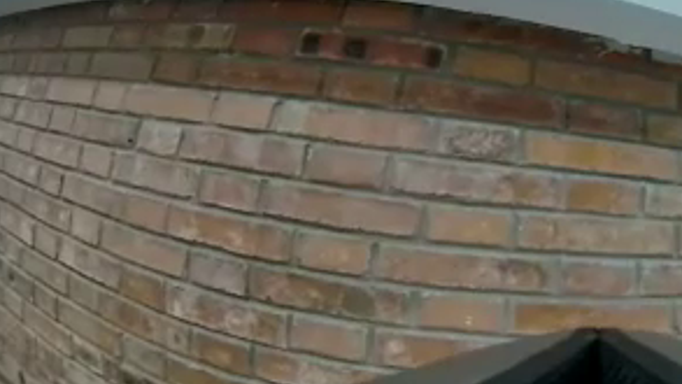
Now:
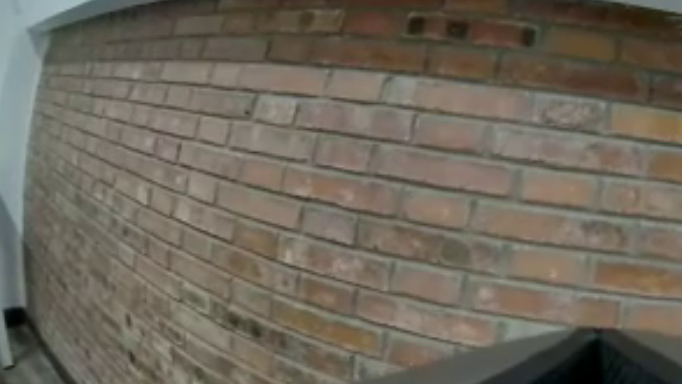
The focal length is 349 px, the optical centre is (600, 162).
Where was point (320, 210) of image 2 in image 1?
[207, 255]
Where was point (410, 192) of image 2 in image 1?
[304, 234]
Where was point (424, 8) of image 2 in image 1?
[320, 23]
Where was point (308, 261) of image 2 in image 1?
[199, 314]
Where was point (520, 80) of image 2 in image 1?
[424, 105]
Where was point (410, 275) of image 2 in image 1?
[310, 329]
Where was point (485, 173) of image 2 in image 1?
[387, 211]
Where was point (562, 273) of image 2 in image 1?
[478, 319]
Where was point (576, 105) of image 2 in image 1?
[486, 133]
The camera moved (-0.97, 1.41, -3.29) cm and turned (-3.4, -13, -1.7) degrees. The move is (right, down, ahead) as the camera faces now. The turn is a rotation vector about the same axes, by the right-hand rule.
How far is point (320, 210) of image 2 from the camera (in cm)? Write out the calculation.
Same point in image 1: (207, 255)
Lens distortion: too large to triangulate
Estimated depth ≈ 47.1 cm
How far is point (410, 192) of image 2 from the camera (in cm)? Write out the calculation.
Same point in image 1: (304, 234)
Lens distortion: too large to triangulate
Estimated depth ≈ 48.4 cm
